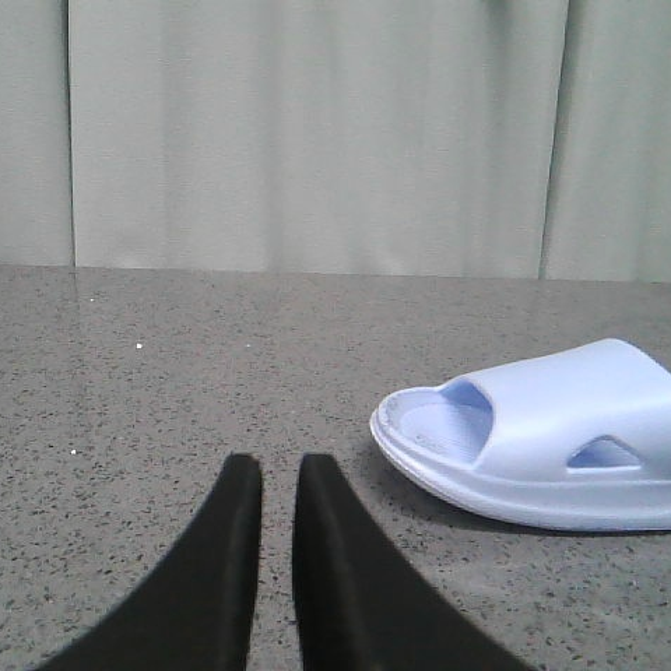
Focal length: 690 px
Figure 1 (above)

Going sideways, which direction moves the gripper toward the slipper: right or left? Right
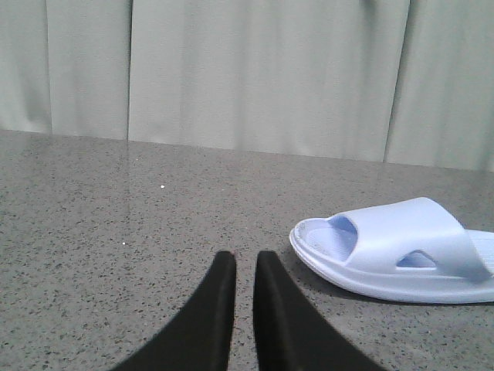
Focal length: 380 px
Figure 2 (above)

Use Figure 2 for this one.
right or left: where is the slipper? Right
